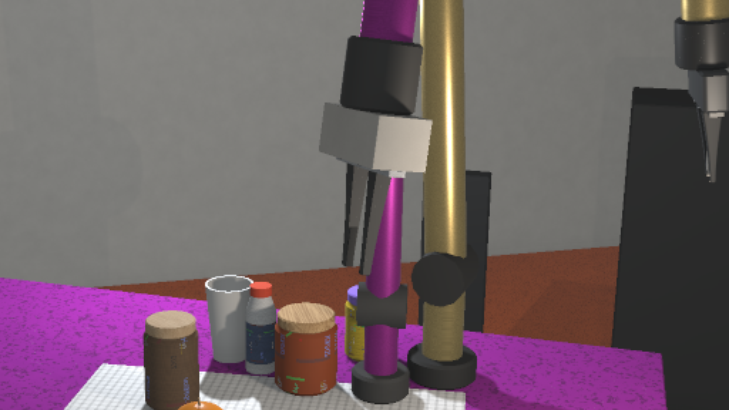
Query: If you stretched a string from the spot at pixel (413, 330) straight to the jar at (171, 360), how long would it be?
A) 0.72 metres B) 0.45 metres
Result: B)
Query: quick q: the bottle at (261, 329) under 0.7 metres from the cam?
A) Yes B) No
Result: B)
Query: how far away is the jar at (171, 360) from the camera in this shot
A) 5.09 metres B) 2.60 metres C) 0.68 metres D) 1.33 metres
Result: D)
